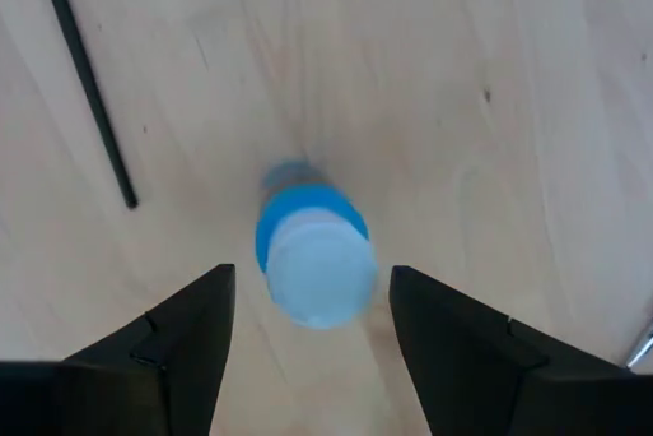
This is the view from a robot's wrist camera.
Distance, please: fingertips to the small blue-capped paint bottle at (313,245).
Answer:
Looks like 15 mm.
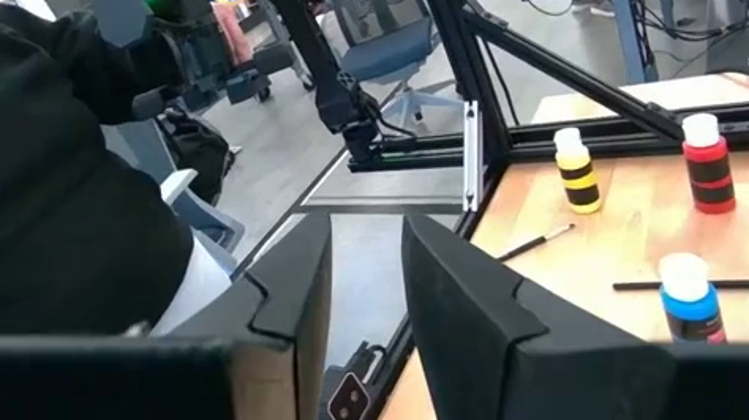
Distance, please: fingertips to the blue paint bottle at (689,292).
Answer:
Looks like 354 mm.
